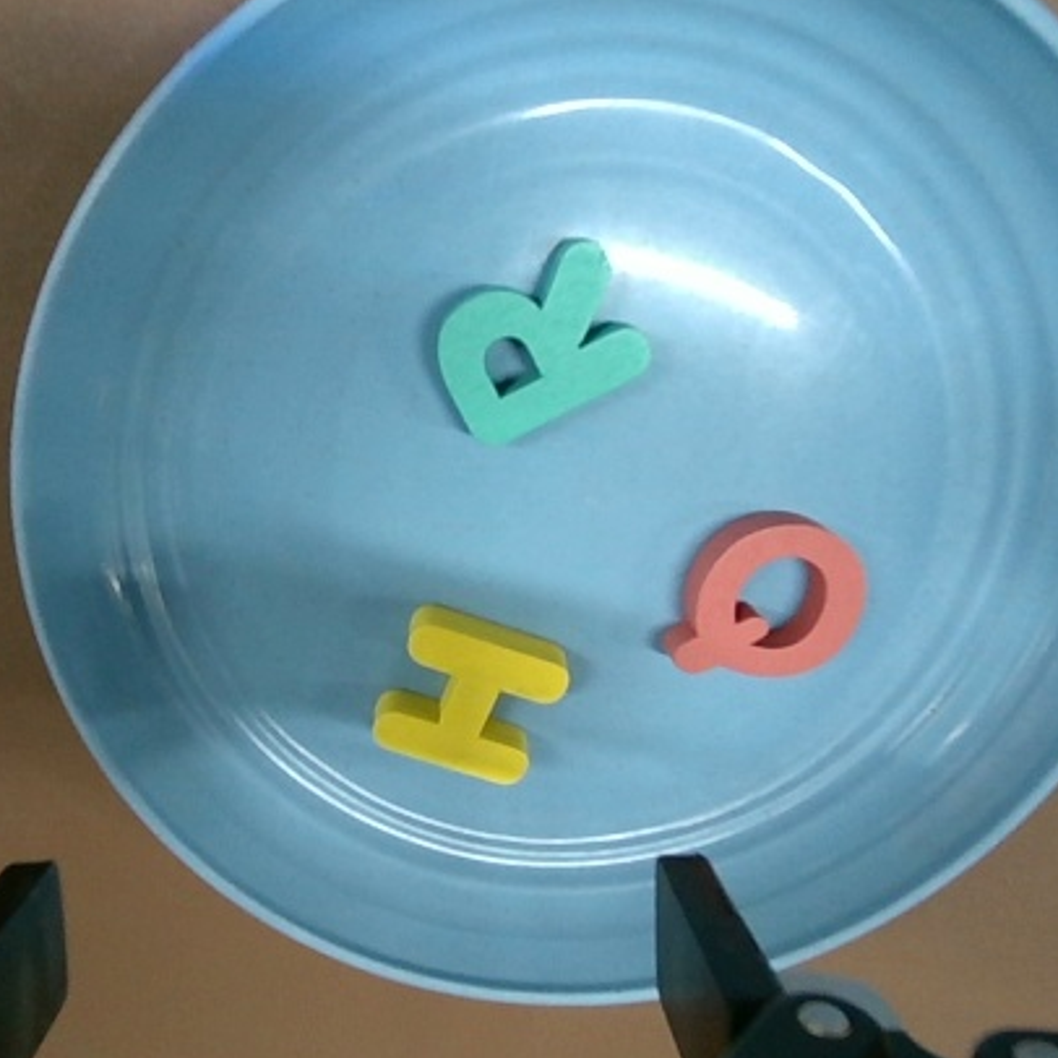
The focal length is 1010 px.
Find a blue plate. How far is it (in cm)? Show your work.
Location: (241, 342)
Endpoints: (183, 860), (1038, 5)
Apparent span = sqrt((1038 - 183)^2 + (860 - 5)^2) = 1209 px
True span: about 19.4 cm
Distance from the camera = focal length * true span / apparent span = 1010 * 19.4 / 1209 = 16.2 cm
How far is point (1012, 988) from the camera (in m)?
0.233
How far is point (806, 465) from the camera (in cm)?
18.5
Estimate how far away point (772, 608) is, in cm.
19.2
